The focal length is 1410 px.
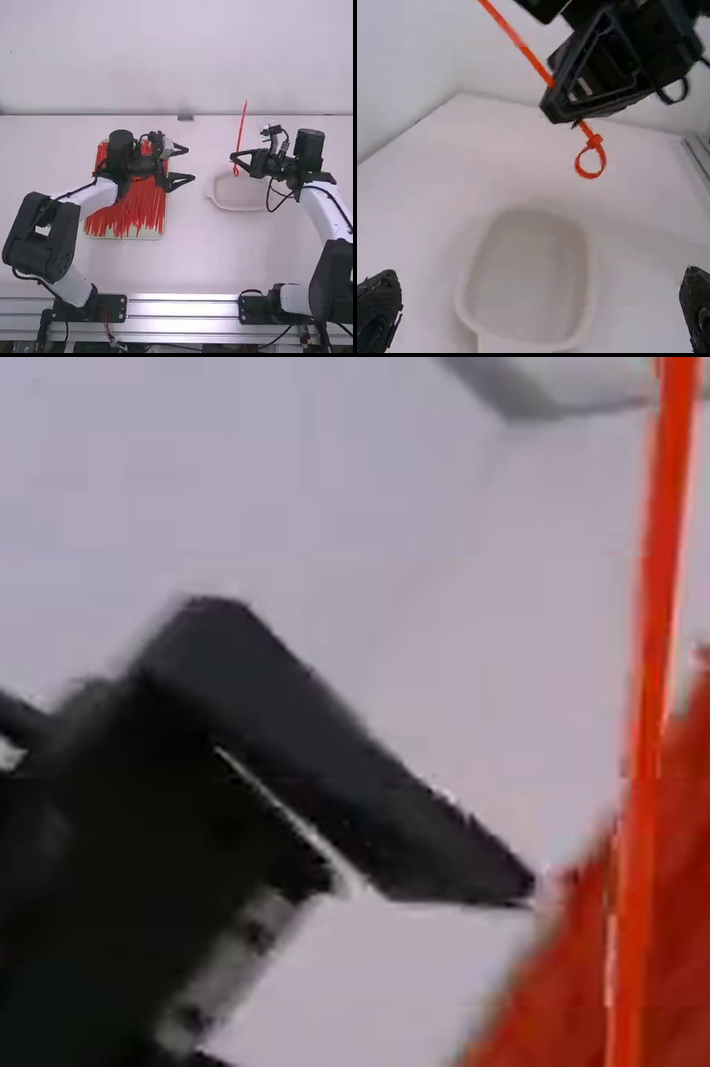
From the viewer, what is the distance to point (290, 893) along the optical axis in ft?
0.906

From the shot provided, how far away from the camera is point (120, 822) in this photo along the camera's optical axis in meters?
0.256

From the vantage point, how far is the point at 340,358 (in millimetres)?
969

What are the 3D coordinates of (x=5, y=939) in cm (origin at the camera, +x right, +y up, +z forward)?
(-5.9, -4.0, 25.0)

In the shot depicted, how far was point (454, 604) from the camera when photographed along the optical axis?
2.963 ft

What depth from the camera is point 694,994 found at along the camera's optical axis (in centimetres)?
47.9

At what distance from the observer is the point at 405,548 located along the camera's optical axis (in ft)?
3.255

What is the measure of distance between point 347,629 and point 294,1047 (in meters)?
0.343

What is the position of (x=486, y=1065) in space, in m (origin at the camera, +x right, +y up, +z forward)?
(0.053, -0.144, 0.562)

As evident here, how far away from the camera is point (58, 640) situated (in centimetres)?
92.8

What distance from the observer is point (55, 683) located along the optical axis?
0.929 meters

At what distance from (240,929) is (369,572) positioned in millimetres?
729

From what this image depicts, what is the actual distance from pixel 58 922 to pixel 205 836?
0.030 metres

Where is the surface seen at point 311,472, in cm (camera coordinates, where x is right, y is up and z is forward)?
(-2.4, 15.4, 96.9)

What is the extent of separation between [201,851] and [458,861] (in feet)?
0.229

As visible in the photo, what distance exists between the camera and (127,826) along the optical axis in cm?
25.6

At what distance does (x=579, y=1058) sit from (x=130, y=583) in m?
0.524

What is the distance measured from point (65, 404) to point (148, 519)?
0.080 metres
